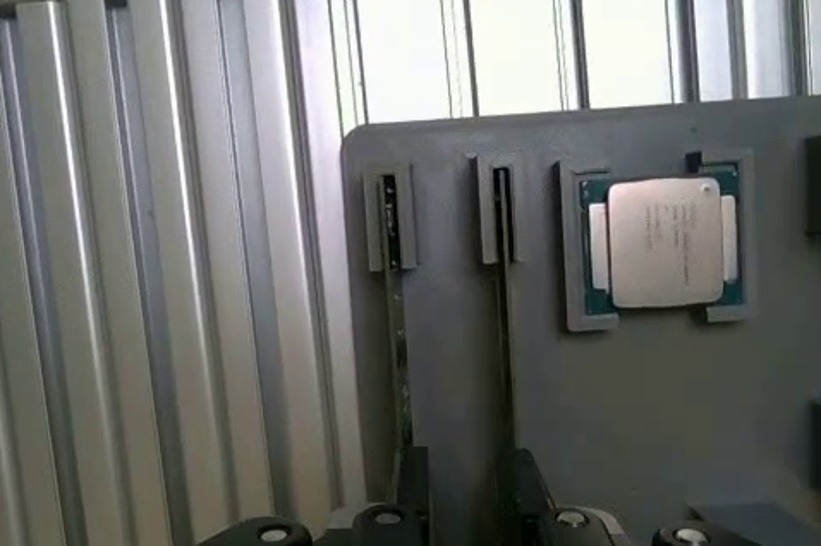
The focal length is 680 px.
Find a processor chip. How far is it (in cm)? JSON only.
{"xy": [663, 220], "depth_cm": 22.2}
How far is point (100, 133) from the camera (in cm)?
24.4
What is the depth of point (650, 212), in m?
0.222
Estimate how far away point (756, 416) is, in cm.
24.0
